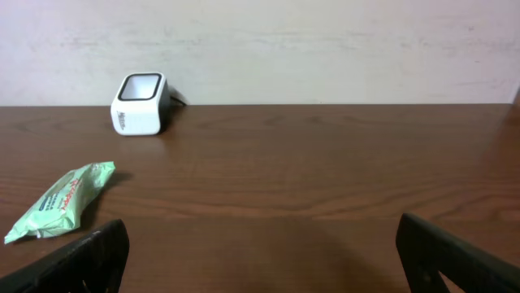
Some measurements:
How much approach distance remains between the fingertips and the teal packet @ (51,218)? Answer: About 15.2 cm along the axis.
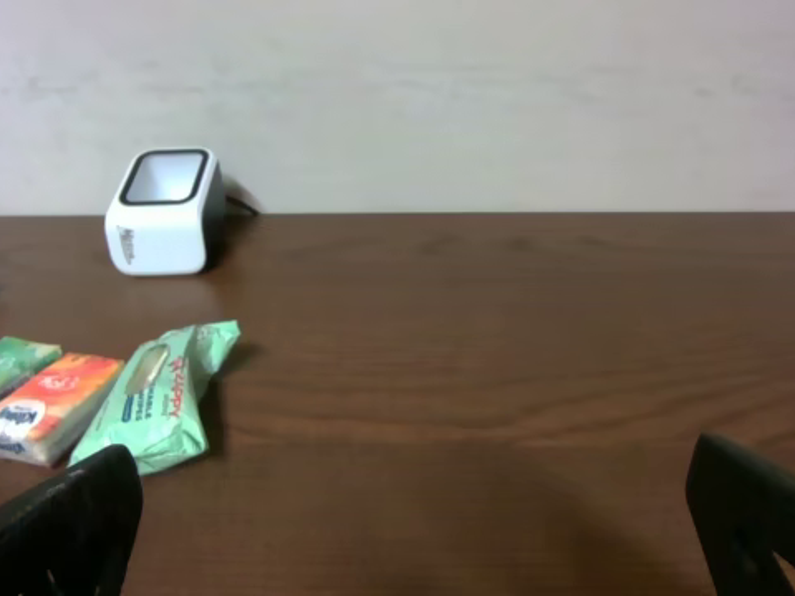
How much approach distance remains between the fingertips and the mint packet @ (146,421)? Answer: About 16.4 cm along the axis.
